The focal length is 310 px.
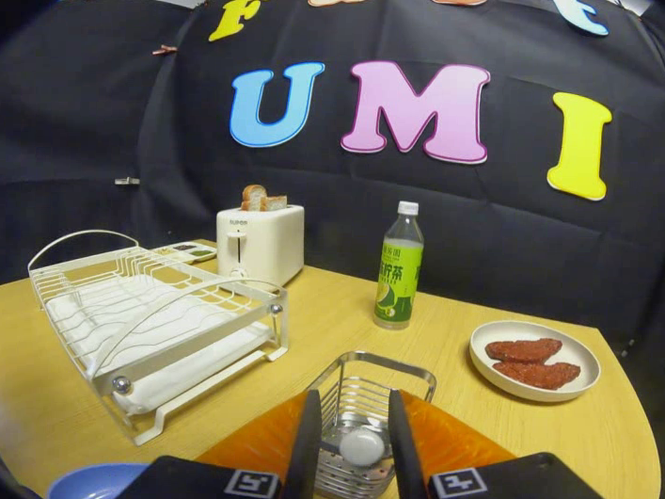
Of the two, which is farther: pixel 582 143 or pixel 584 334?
pixel 582 143

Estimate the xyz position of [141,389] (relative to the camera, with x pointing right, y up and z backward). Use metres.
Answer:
(-0.195, -0.151, -0.232)

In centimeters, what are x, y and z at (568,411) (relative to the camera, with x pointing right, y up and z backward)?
(26.0, -20.4, -21.9)

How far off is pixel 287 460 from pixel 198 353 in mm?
278

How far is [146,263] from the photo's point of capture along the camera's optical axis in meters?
0.554

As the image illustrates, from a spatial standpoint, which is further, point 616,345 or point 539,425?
point 616,345

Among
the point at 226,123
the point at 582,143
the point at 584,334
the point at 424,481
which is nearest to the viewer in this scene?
the point at 424,481

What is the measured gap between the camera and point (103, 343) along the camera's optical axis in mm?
301

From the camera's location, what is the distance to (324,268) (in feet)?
2.566

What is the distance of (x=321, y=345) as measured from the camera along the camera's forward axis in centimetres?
38.6

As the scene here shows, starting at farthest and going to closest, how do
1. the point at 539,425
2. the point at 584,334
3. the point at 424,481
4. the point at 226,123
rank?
1. the point at 226,123
2. the point at 584,334
3. the point at 539,425
4. the point at 424,481

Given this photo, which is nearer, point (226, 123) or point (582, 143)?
point (582, 143)

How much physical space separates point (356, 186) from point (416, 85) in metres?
0.324

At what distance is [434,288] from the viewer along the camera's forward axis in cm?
68.6

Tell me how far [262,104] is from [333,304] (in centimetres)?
65.4

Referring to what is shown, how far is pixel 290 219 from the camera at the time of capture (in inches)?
22.72

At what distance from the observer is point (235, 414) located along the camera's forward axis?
9.49 inches

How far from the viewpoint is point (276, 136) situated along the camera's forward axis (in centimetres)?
76.5

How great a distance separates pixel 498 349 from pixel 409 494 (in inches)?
14.27

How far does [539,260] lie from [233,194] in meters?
0.826

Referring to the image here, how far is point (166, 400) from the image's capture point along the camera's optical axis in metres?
0.227

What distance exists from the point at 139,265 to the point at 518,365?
684 millimetres

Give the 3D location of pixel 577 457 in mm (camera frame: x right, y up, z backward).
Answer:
(226, -220, -147)
